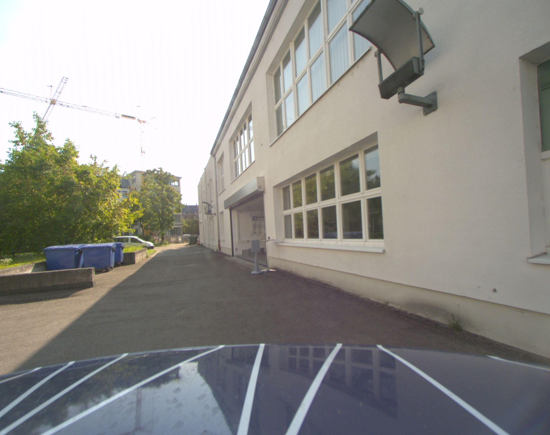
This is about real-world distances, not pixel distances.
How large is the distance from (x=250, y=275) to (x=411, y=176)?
6.32m

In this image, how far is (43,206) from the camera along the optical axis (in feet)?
40.3

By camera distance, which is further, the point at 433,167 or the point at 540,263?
the point at 433,167

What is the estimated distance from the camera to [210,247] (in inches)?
942

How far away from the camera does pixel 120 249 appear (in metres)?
12.1

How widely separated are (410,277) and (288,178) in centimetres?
455

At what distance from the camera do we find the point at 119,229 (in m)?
17.1

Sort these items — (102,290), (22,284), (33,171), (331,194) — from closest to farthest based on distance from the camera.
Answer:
(22,284) < (102,290) < (331,194) < (33,171)

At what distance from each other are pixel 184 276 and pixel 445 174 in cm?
906

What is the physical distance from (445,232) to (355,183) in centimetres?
451

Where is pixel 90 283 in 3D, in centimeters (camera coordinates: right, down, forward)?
(-549, 196, 636)

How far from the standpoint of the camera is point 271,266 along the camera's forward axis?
8.89m

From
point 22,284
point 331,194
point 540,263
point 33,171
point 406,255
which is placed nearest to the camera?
point 540,263

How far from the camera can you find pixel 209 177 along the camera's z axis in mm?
22672

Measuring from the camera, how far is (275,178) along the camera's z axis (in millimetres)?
8079

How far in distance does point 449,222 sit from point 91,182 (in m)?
16.9

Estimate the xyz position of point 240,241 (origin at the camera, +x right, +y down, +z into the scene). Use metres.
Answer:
(-2.41, 1.63, 15.19)

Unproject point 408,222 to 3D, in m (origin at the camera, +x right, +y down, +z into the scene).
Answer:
(2.04, 0.09, 3.63)

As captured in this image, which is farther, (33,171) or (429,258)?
(33,171)

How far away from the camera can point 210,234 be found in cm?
2380

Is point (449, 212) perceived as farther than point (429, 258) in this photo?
No

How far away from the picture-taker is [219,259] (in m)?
14.5

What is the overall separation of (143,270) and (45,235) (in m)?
6.92
